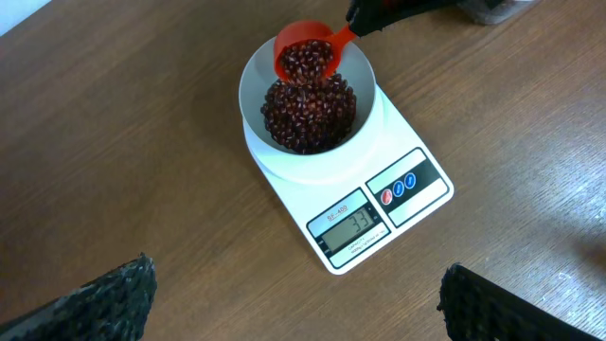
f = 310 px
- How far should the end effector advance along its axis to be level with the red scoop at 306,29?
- 19.5 cm along the approach axis.
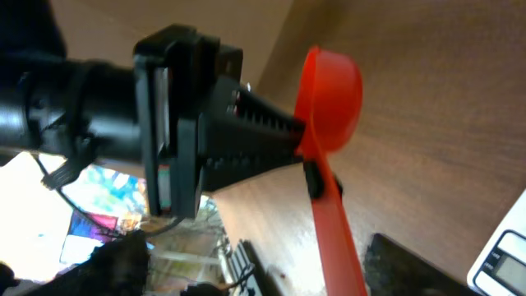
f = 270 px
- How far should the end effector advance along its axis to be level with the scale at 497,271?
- 7.9 cm along the approach axis.
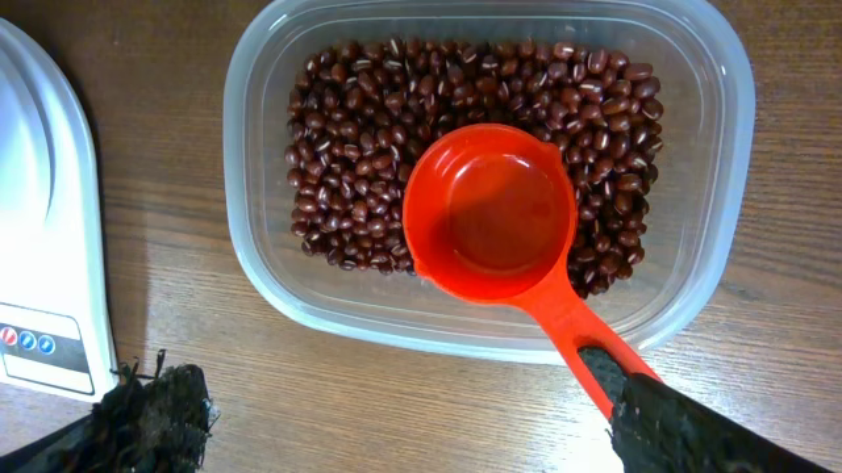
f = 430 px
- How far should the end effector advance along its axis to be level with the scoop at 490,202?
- 7.4 cm along the approach axis.
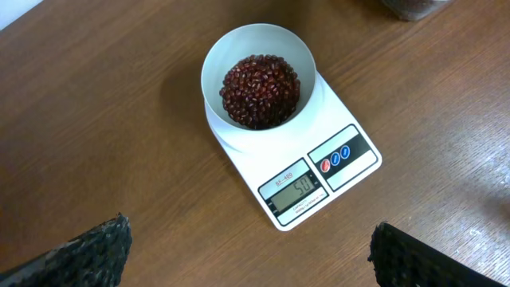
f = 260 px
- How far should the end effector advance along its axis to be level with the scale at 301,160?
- 20.0 cm along the approach axis.
